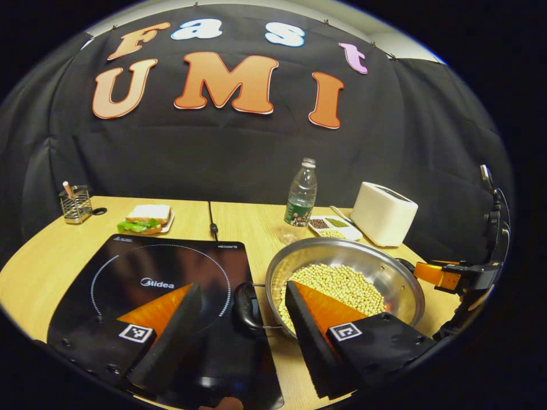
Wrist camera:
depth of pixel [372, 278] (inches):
11.8
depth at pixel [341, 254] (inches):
13.5
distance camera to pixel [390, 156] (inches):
32.9
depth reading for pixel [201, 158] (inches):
24.0
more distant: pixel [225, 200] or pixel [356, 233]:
pixel [225, 200]
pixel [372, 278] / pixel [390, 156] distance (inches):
33.2
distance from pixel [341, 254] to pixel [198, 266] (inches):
10.7
